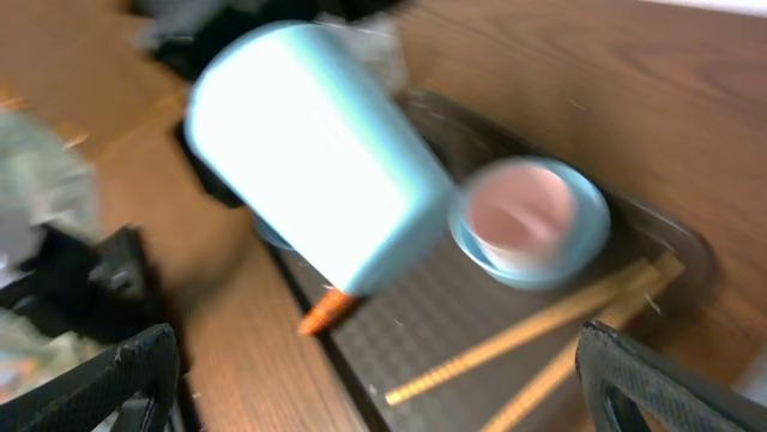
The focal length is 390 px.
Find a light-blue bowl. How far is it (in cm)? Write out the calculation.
Location: (590, 229)
Edges: (481, 170), (580, 269)
Span in pixels = √((580 − 481)² + (269 − 170)²) = 140 px
Actual span ≈ 10.5 cm
Distance = focal length × actual span / span in pixels = 390 × 10.5 / 140 = 29.2 cm
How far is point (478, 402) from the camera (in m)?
0.299
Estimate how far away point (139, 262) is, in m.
0.533
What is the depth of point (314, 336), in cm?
38.3
